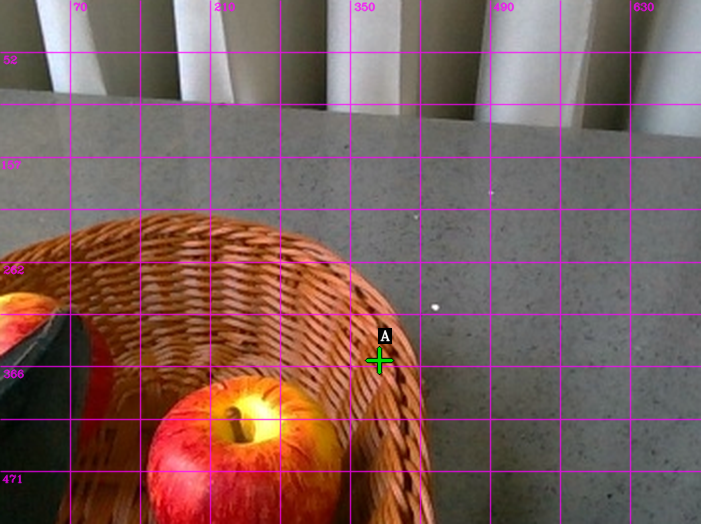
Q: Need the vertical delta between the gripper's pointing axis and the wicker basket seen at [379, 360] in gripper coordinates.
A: down: 173 millimeters
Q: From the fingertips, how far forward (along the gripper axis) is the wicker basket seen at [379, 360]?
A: around 177 millimeters
